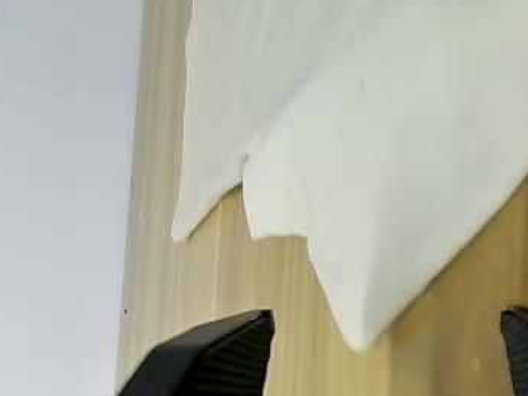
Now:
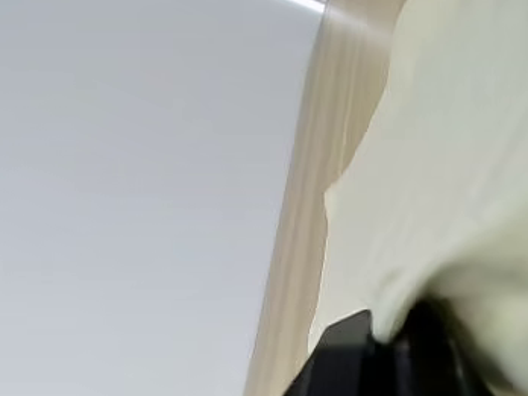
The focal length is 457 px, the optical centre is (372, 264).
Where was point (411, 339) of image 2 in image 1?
on the gripper
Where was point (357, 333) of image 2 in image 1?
on the gripper
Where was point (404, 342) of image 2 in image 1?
on the gripper
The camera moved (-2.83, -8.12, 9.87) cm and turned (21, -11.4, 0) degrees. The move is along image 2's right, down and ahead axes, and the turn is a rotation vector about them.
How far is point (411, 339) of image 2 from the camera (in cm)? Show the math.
Same point in image 1: it moves with the camera, so can't triangulate
Depth by eye ≈ 7.5 cm
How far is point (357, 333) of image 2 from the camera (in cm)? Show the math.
Same point in image 1: it moves with the camera, so can't triangulate
Depth by eye ≈ 7.8 cm
